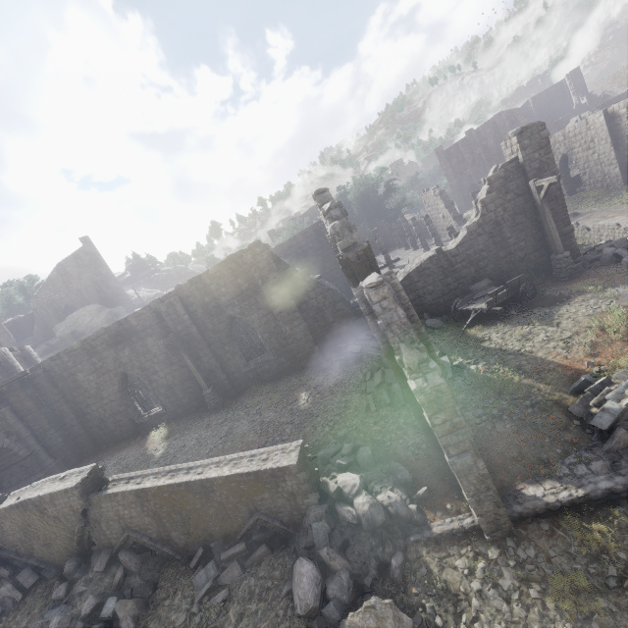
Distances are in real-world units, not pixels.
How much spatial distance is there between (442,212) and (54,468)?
3320 centimetres

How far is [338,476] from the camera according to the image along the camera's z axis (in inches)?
343

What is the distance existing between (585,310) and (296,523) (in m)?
12.0

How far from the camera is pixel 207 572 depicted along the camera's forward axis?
8.30 m

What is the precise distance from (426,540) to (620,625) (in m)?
3.14

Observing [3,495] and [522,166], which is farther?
[522,166]

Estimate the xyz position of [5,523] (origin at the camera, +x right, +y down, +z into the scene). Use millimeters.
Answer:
(-9513, 6458, 9680)

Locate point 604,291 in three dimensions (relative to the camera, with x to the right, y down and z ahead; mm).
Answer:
(11054, -839, 11930)

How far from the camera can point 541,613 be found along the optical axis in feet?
18.1

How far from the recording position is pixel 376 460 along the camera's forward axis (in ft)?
30.0

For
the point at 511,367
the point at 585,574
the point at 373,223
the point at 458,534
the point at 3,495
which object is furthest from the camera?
the point at 373,223

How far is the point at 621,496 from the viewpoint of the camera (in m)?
6.21

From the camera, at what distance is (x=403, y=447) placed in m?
9.30

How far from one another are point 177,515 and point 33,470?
14.6 metres

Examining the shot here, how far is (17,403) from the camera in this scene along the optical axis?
1775 centimetres

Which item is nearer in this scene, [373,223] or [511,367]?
[511,367]

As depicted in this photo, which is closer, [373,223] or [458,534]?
[458,534]

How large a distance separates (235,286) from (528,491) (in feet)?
47.7

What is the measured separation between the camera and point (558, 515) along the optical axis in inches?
254

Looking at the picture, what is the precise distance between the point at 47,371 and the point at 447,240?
102ft

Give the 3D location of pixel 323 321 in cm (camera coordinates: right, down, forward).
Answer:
(51, 41, 1728)

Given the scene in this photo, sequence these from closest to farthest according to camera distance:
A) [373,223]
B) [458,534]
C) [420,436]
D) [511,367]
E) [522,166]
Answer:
[458,534] < [420,436] < [511,367] < [522,166] < [373,223]

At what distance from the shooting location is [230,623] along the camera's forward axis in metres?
7.27
